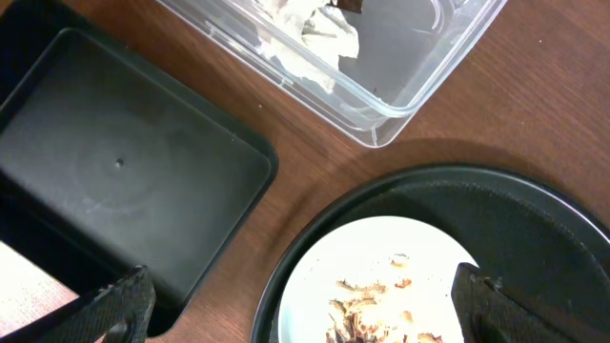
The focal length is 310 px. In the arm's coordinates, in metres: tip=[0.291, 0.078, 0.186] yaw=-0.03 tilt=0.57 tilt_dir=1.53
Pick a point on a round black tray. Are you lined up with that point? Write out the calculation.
Round black tray: pixel (537, 242)
Spot straight below the gripper: (302, 233)
Gap right in the image ≈ 0.220 m
Gap up in the image ≈ -0.007 m
Image right, in the arm's axes = (cos(yaw), sin(yaw)) = (cos(-0.03), sin(-0.03)) = (1.000, -0.030)
Image up, in the arm's axes = (-sin(yaw), cos(yaw)) = (0.030, 1.000)
Move = gap right × image right + gap up × image up = 0.220 × (1.000, -0.030) + (-0.007) × (0.030, 1.000) = (0.220, -0.014) m
Target = tip + move = (0.291, 0.078) + (0.220, -0.014) = (0.511, 0.064) m
Length of the move = √(0.220² + (-0.014)²) = 0.220 m
Lined up (within 0.02 m)? 0.220 ≥ 0.02, so no
